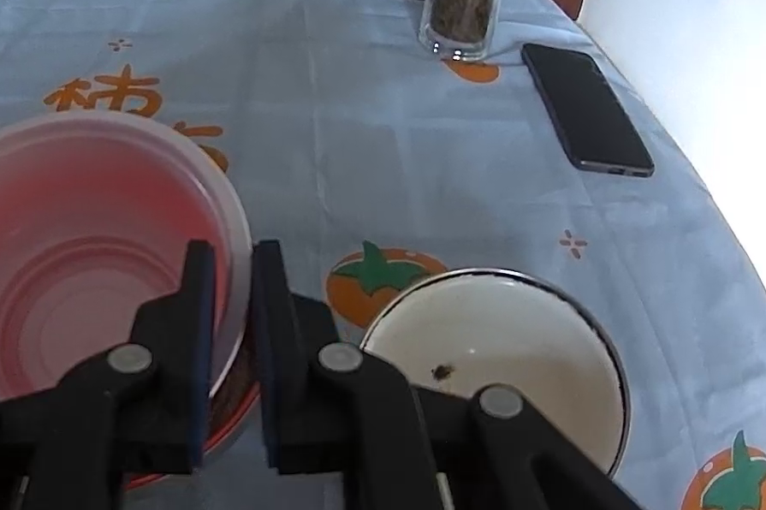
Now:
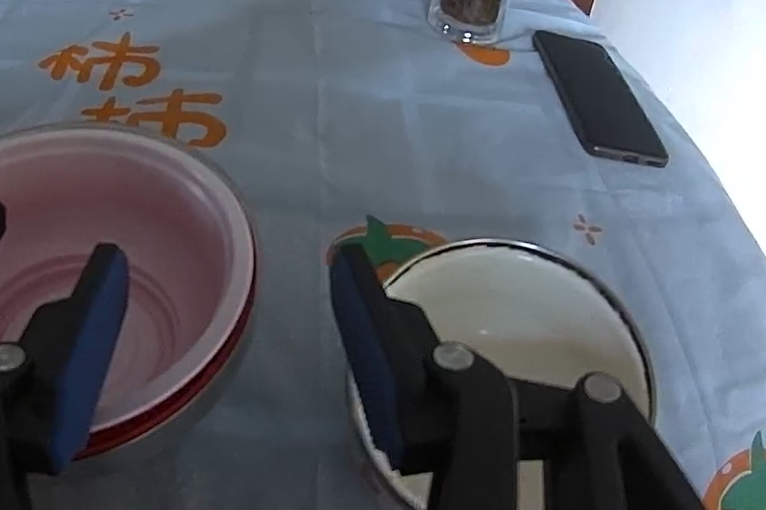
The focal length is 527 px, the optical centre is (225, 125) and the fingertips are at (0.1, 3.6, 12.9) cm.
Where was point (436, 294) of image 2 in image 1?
[426, 320]
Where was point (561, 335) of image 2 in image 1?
[542, 352]
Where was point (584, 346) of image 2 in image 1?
[565, 362]
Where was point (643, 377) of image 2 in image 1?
[618, 389]
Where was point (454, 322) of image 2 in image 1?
[441, 342]
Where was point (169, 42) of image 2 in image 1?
[168, 73]
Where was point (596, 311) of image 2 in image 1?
[574, 329]
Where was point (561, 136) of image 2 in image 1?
[548, 152]
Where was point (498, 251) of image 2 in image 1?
[483, 278]
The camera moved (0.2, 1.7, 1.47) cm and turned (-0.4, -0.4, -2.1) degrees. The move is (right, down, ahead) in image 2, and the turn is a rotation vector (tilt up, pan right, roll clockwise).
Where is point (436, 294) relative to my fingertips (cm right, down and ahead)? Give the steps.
Match in image 1: (426, 320)
Lens distortion: too large to triangulate
Depth: about 16.1 cm
Right of the camera: about 7.1 cm
Down from the camera: about 5.7 cm
Offset = (right, down, depth) - fingertips = (7.1, 5.7, 16.1) - (0.1, 3.6, 12.9) = (7.0, 2.1, 3.2) cm
Is that point where the fingertips would close? no
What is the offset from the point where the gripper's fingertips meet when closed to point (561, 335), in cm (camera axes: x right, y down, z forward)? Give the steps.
Match in image 1: (542, 352)
Lens distortion: too large to triangulate
Depth: about 15.2 cm
Right of the camera: about 12.3 cm
Down from the camera: about 7.6 cm
Offset = (right, down, depth) - fingertips = (12.3, 7.6, 15.2) - (0.1, 3.6, 12.9) = (12.2, 4.0, 2.3) cm
Is that point where the fingertips would close? no
